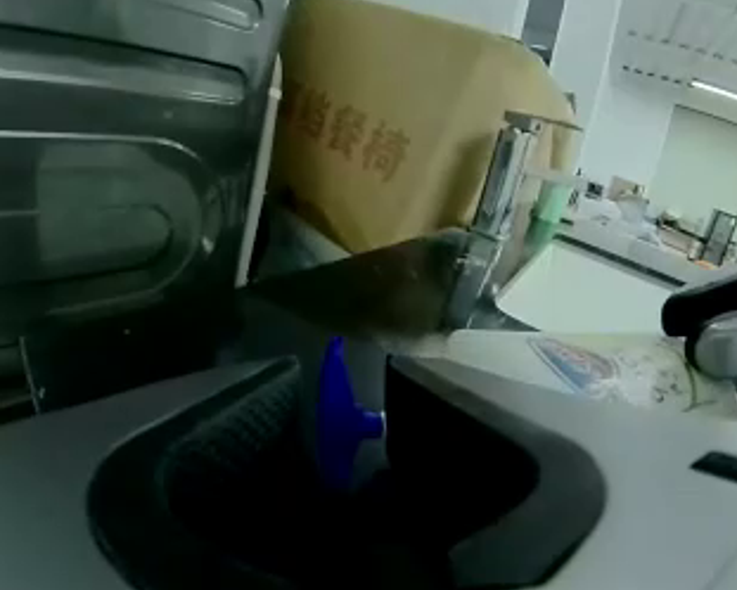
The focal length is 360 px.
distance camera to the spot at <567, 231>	67.2 cm
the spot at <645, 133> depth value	435.3 cm
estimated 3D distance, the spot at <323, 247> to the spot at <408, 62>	38.6 cm
